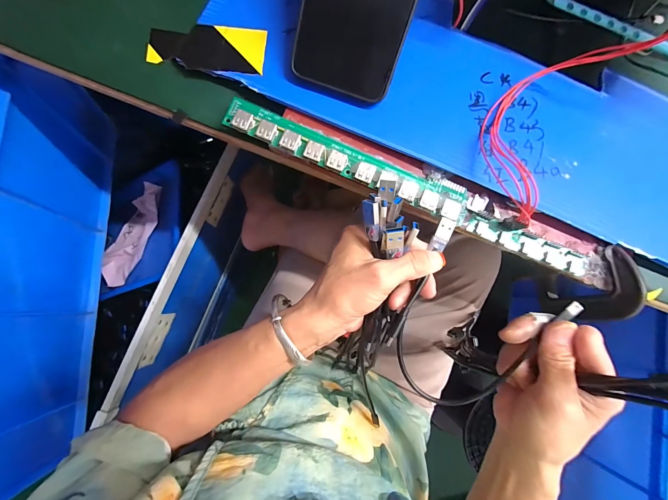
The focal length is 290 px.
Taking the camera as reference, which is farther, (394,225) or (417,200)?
(417,200)

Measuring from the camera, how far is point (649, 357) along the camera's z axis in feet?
1.293

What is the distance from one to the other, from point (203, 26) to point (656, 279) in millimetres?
444

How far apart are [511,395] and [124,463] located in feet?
0.923

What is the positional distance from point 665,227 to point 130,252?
2.411 ft

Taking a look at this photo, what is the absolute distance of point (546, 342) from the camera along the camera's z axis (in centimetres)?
20.2

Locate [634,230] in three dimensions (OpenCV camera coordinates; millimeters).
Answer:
(246, -16, 241)

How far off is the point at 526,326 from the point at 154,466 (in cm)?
28.2

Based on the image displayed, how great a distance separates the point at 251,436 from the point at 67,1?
16.22 inches

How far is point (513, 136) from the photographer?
9.34 inches

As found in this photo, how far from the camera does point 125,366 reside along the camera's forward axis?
0.432m

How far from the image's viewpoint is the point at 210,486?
0.198 metres

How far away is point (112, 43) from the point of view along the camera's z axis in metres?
0.243

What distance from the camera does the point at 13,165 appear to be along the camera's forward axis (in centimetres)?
30.8

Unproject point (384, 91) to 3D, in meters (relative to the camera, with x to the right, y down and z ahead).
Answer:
(0.039, -0.121, 0.224)

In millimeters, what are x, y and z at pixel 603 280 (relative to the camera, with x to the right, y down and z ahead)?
(216, 25, 236)

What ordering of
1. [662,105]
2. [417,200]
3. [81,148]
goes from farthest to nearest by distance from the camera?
[81,148], [662,105], [417,200]

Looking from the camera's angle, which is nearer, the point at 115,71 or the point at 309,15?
the point at 309,15

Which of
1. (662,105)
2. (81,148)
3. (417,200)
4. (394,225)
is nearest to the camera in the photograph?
(394,225)

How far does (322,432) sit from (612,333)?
0.440 meters

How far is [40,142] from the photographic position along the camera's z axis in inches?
13.83

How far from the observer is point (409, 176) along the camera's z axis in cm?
23.4

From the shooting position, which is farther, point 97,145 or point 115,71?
point 97,145
